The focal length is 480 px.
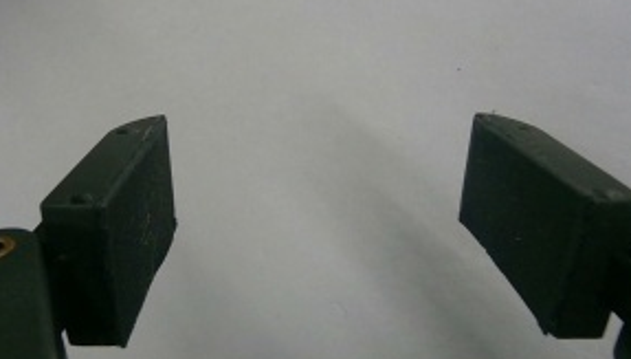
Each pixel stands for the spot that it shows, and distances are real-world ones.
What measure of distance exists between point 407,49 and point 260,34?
6.1cm

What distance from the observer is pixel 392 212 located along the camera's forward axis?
5.95 inches

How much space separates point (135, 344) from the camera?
0.507 ft

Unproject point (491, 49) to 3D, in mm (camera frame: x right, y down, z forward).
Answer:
(60, -45, 166)

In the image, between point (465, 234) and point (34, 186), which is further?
point (34, 186)

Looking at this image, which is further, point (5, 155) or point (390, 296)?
point (5, 155)

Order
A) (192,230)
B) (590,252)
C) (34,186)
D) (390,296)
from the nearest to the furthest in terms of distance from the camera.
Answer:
1. (590,252)
2. (390,296)
3. (192,230)
4. (34,186)

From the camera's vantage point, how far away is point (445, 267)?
0.463 feet

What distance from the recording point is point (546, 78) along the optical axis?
157 millimetres

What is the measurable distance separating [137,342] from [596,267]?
5.28 inches

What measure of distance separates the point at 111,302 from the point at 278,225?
8.8 cm

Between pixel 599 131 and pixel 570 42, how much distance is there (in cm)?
3.3

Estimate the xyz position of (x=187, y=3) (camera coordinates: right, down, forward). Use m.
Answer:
(-0.058, -0.081, 0.212)

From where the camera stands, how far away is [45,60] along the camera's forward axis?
8.74 inches

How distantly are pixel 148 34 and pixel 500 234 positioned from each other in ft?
0.587

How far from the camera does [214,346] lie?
5.83 inches

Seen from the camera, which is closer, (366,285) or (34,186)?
(366,285)

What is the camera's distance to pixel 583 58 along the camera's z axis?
15.6cm

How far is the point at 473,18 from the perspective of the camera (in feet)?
0.564

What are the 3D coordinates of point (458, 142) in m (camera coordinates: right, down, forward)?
(0.045, -0.012, 0.155)

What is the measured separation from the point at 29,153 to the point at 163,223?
5.56 inches

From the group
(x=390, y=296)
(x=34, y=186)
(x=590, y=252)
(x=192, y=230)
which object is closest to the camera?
(x=590, y=252)

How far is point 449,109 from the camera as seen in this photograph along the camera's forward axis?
0.161 meters
